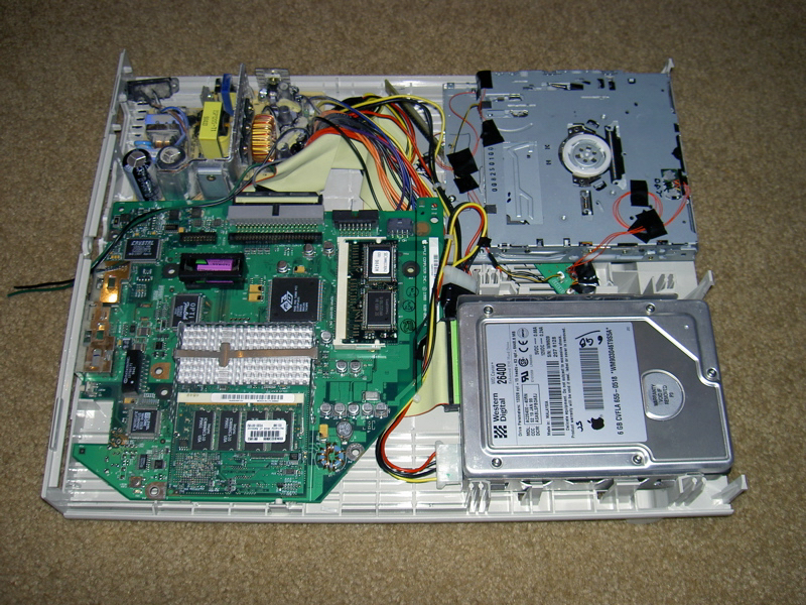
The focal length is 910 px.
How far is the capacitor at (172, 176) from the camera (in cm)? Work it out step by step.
Endpoints: (171, 145), (174, 200)
Actual size ≈ 3.6 cm
Size in pixels = sqrt((174 - 171)^2 + (200 - 145)^2) = 55 px
Distance from the camera = focal length * actual size / size in pixels = 910 * 3.6 / 55 = 59.6 cm
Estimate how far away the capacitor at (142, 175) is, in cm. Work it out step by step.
Endpoints: (135, 148), (146, 200)
Actual size ≈ 3.4 cm
Size in pixels = sqrt((146 - 135)^2 + (200 - 148)^2) = 53 px
Distance from the camera = focal length * actual size / size in pixels = 910 * 3.4 / 53 = 58.4 cm
